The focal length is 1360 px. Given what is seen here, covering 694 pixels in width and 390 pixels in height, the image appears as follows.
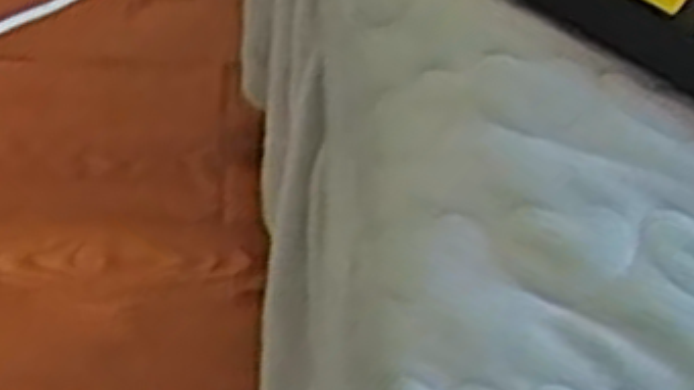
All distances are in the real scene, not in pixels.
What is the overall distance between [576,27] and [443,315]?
0.421ft

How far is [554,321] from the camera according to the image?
405 mm

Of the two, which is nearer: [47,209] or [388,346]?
[388,346]

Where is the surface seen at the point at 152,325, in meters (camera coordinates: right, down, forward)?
(-0.135, 0.090, 0.936)

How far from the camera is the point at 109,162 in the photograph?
0.98m

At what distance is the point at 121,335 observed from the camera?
0.92 meters

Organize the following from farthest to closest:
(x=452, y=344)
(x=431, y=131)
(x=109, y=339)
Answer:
(x=109, y=339) → (x=431, y=131) → (x=452, y=344)

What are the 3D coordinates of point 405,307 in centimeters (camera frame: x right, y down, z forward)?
(1.8, 3.4, 41.6)

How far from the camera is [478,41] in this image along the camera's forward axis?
0.48 m

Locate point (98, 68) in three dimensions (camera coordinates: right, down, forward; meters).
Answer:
(-0.204, -0.104, 1.123)

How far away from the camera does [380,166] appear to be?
464mm

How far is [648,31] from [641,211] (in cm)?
7.4

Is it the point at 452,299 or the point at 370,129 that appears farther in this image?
the point at 370,129

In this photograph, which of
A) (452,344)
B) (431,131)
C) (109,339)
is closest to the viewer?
(452,344)

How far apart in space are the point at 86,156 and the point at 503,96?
22.16 inches

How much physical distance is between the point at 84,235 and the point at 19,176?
2.91 inches

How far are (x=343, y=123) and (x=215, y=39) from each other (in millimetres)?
575

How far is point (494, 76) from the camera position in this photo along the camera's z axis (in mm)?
469

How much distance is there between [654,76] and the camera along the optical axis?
0.47 metres

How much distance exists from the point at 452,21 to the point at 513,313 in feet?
0.40

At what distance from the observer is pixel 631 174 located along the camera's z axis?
43.7 cm

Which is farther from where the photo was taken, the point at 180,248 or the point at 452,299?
the point at 180,248

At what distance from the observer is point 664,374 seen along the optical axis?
1.303ft
